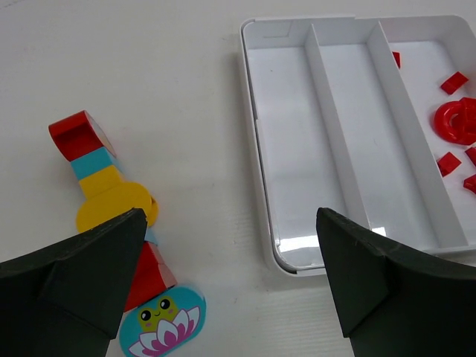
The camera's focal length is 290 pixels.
Query: In the approach direction, what's the distance between the fingertips and the small red lego at column 448, row 163?
Result: Around 11.1 centimetres to go.
Query: Give the horizontal offset in the image from the fingertips to the white tray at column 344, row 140.
Result: Something like 10.7 centimetres to the right.
Query: The white tray: still ahead of the fingertips after they advance 30 centimetres in the direction they face? Answer yes or no.
Result: no
Query: The small red lego at column 448, row 163 sits on which side of the fingers, left or right?
Result: Easy: right.
